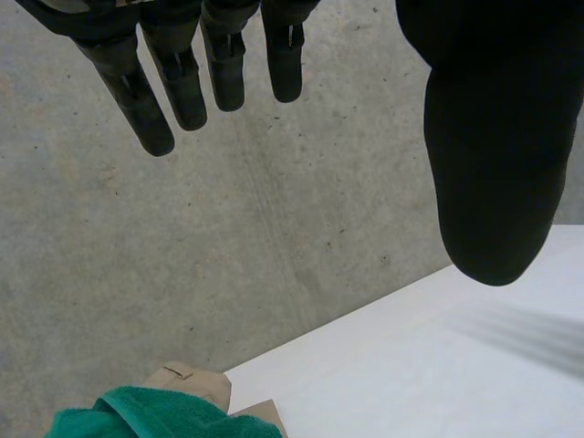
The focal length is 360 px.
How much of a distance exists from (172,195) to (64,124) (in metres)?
0.206

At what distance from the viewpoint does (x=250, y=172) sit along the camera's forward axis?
2.259 ft

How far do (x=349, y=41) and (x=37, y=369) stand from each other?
83.9 cm

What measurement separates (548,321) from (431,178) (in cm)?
41.1

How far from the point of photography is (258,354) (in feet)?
2.269

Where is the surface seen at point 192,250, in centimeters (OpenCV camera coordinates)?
(-18.4, 5.2, 65.5)

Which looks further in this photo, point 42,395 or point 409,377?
point 42,395

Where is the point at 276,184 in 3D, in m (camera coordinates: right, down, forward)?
(-0.033, -0.073, 0.704)

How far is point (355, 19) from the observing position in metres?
0.754

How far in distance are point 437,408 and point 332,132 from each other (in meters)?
0.528

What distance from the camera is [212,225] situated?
2.187 feet

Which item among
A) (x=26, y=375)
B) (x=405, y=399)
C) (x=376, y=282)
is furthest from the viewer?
(x=376, y=282)

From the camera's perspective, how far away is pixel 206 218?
2.177 feet

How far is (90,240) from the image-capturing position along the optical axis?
0.604 m

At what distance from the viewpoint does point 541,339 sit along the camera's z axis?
449 mm

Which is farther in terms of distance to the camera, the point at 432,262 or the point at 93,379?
the point at 432,262

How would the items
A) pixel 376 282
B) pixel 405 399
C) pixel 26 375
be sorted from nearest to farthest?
pixel 405 399 < pixel 26 375 < pixel 376 282

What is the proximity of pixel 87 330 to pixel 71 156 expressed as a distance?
29.5 cm

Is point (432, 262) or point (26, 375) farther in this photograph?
point (432, 262)

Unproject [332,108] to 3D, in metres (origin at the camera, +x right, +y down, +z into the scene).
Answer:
(0.082, -0.236, 0.740)

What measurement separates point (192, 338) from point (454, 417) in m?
0.454

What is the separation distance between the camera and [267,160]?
699mm

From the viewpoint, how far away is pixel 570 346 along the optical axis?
1.381 ft
